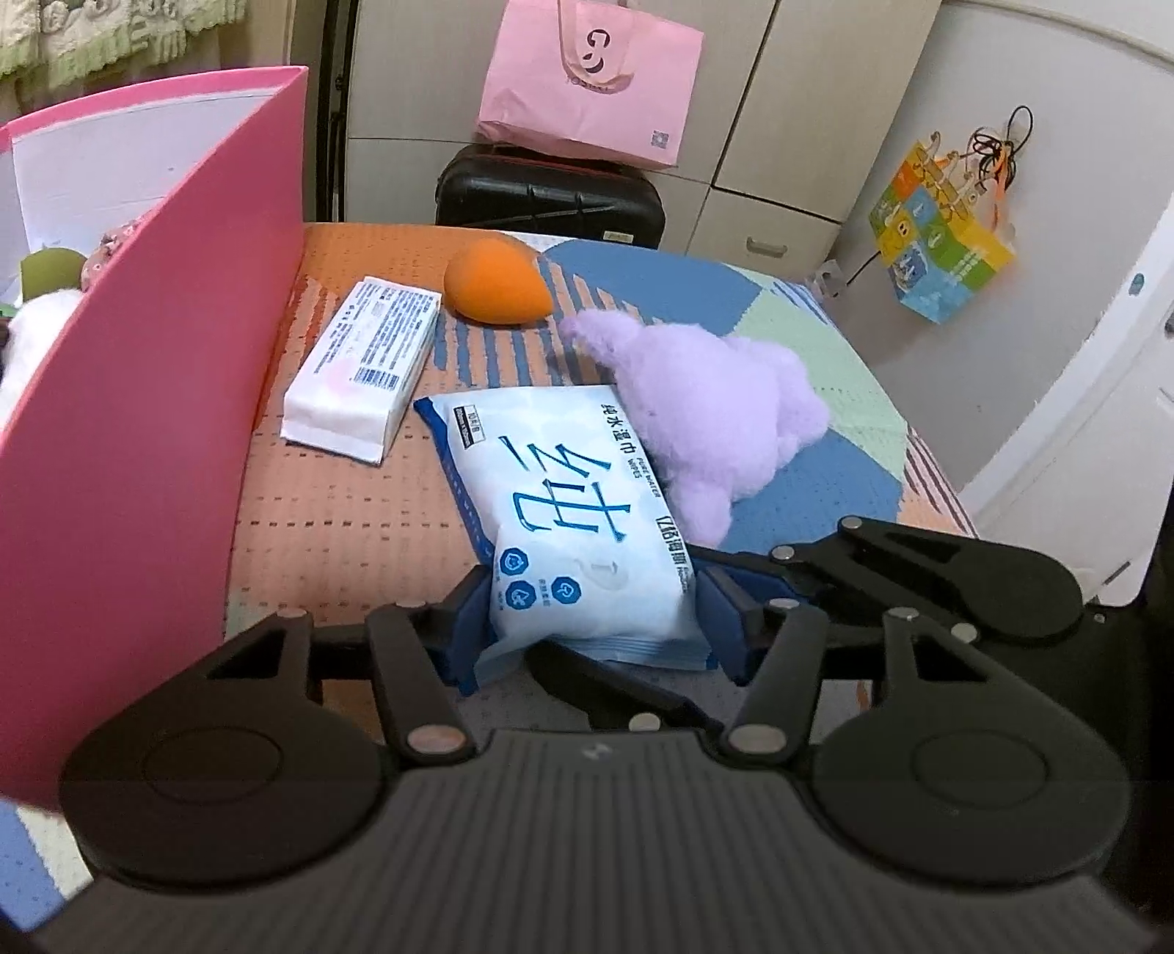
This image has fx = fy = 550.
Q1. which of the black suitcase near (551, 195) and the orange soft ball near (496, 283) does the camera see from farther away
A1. The black suitcase.

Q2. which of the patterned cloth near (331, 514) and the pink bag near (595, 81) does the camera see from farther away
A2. The pink bag.

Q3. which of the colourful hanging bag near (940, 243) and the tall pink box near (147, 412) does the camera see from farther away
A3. The colourful hanging bag.

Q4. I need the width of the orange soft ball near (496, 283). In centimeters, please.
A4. 4.7cm.

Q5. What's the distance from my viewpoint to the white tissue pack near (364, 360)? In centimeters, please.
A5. 18.7cm.

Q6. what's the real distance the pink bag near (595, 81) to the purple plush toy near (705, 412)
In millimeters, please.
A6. 726mm.

